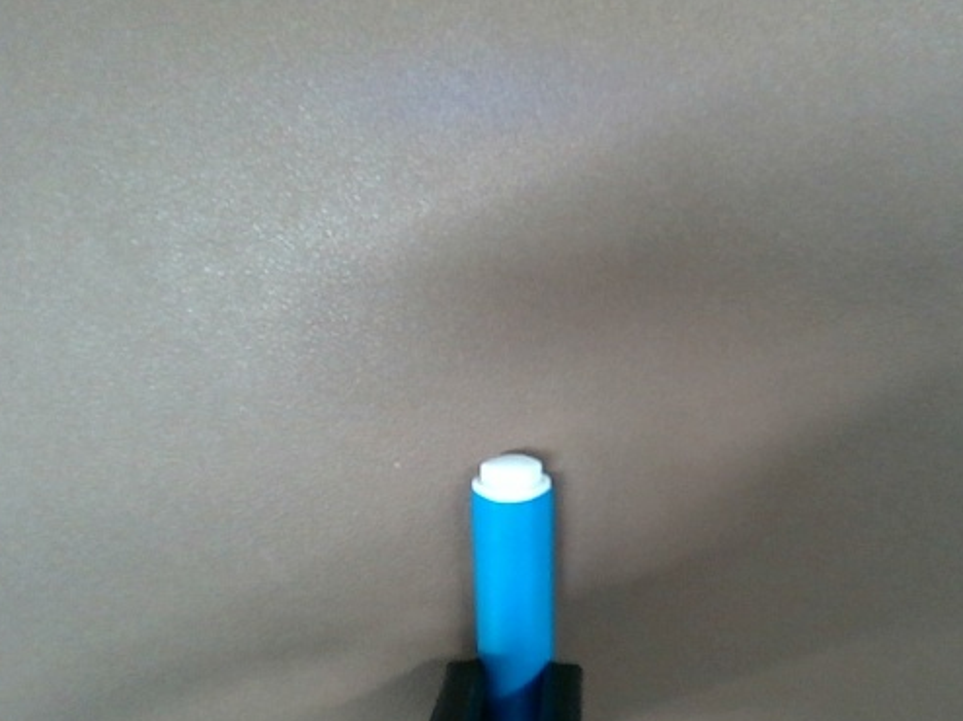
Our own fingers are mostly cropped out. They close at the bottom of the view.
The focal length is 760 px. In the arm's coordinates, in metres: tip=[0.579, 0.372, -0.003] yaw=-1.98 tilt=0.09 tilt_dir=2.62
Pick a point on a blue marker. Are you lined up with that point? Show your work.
Blue marker: at (515, 591)
Where the gripper would land: (518, 712)
Gap right in the picture ~ 0.000 m
Gap up in the picture ~ 0.032 m
Picture right, in the arm's axes = (cos(yaw), sin(yaw)) = (cos(-1.98), sin(-1.98)) = (-0.398, -0.917)
Picture up, in the arm's axes = (-sin(yaw), cos(yaw)) = (0.917, -0.398)
Move = gap right * picture right + gap up * picture up = 0.000 * (-0.398, -0.917) + 0.032 * (0.917, -0.398) = (0.029, -0.013) m
New position = tip + move = (0.579, 0.372) + (0.029, -0.013) = (0.608, 0.359) m
Distance to move = sqrt(0.029**2 + (-0.013)**2) = 0.032 m
Lined up (within 0.02 m)? 0.032 >= 0.02, so no
